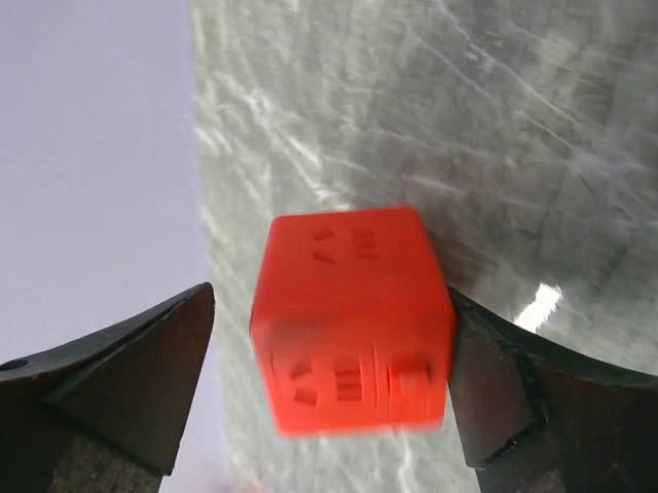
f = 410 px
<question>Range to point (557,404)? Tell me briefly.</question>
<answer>From the viewpoint of this photo, point (557,404) is 6 centimetres away.</answer>
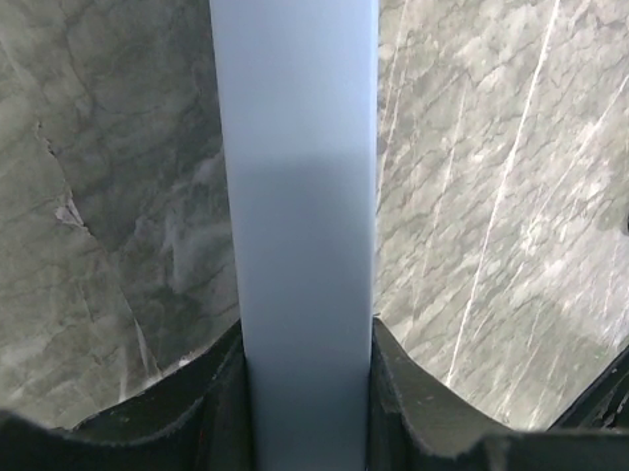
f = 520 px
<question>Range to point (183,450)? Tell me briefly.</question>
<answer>From the viewpoint of this photo, point (183,450) is 7 centimetres away.</answer>
